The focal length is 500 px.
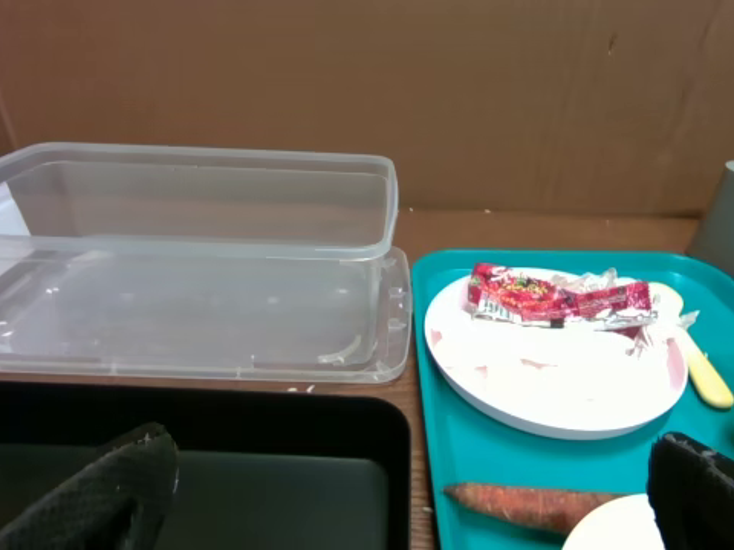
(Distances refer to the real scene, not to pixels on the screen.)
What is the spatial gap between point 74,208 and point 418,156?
357 millimetres

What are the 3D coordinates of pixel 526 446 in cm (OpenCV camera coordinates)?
(9.8, 10.5, 29.4)

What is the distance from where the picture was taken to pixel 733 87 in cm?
51.8

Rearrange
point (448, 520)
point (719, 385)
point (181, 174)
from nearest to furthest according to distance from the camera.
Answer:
point (448, 520) → point (719, 385) → point (181, 174)

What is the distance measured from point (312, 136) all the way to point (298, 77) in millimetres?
67

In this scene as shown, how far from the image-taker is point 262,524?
0.845 ft

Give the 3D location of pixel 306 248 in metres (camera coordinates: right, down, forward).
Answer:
(-0.034, -0.016, 0.295)

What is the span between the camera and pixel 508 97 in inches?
21.46

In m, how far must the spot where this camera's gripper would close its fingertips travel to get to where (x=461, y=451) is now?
0.217

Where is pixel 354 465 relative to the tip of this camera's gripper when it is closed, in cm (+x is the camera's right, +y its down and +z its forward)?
(-1.5, 7.6, 19.4)

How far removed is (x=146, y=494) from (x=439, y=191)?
554mm

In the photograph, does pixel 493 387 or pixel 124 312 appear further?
pixel 124 312

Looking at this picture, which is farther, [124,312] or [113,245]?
[124,312]

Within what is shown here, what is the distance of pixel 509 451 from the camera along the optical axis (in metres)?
0.291

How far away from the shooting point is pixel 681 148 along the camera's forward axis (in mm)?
556

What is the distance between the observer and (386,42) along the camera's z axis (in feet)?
1.738

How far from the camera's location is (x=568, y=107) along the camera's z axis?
1.787ft

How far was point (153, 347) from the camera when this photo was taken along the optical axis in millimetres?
357

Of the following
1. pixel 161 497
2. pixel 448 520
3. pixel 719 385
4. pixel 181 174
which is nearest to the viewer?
pixel 161 497

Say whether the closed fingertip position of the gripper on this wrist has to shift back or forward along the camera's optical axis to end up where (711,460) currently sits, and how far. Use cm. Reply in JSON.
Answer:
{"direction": "back", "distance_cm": 2.1}

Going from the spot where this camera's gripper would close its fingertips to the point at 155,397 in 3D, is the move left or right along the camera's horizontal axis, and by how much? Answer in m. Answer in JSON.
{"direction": "left", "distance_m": 0.126}

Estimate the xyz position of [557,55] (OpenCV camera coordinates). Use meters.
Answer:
(0.206, -0.238, 0.518)

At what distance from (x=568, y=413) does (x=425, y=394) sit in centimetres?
8.8

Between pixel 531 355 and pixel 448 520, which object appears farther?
pixel 531 355

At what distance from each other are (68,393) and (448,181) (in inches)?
17.58

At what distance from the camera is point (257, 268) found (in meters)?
0.304

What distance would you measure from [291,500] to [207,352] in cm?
13.0
